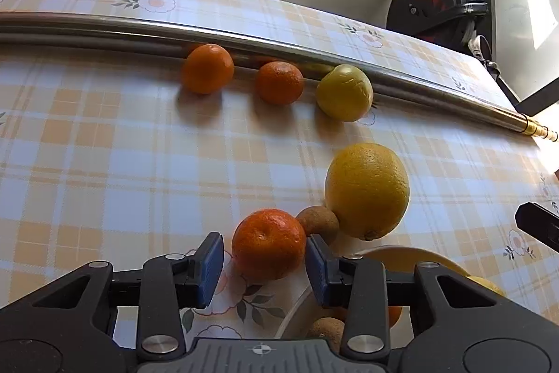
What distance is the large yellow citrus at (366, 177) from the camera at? 19.6 centimeters
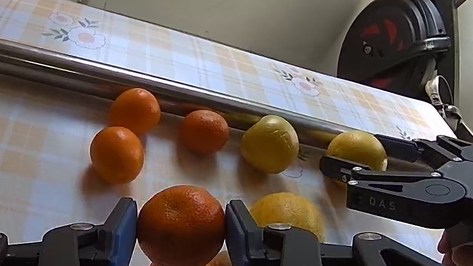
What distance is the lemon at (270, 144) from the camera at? 31.9 centimeters
